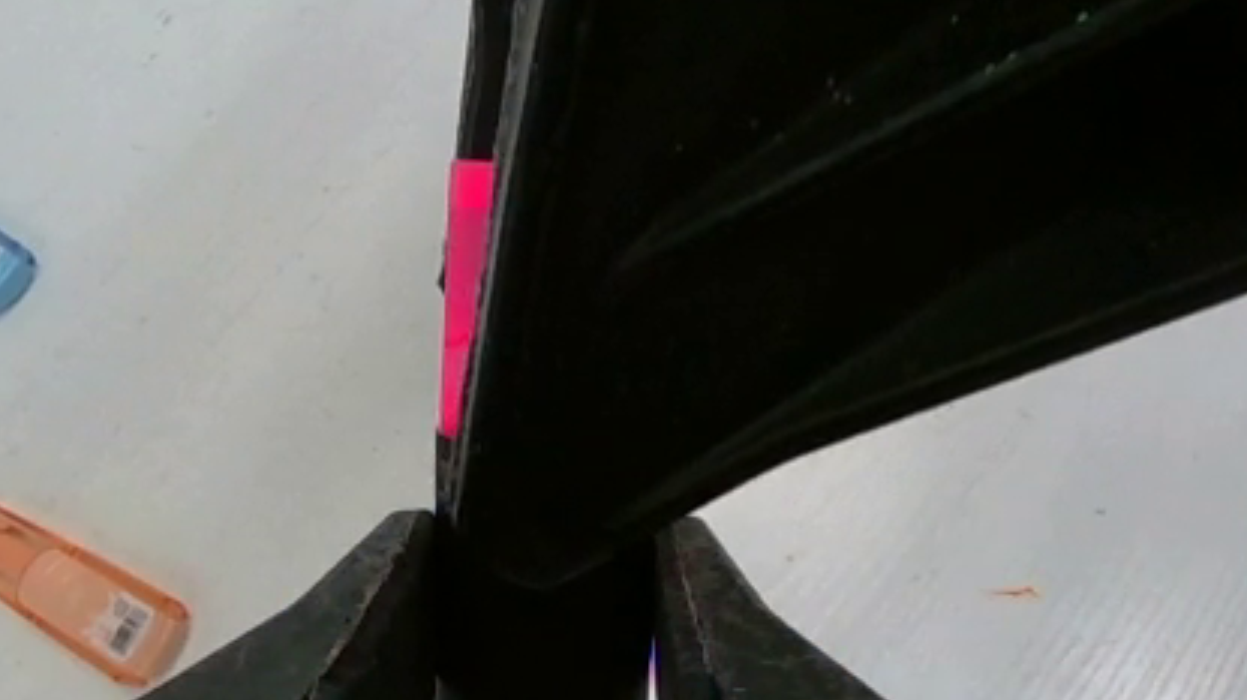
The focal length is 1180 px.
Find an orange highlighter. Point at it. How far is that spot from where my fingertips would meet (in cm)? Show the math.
Where the fingertips would meet: at (548, 543), depth: about 14.9 cm
Orange highlighter: at (103, 611), depth: about 33.5 cm
Forward = object depth - fingertip depth = 33.5 - 14.9 = 18.6 cm
Right of the fingertips: about -13.3 cm
Down from the fingertips: about 4.0 cm
Distance = sqrt(forward^2 + right^2 + down^2) = sqrt(18.6^2 + (-13.3)^2 + 4.0^2) = 23.2 cm
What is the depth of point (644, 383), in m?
0.103
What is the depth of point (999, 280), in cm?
9.8
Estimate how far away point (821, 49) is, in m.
0.088
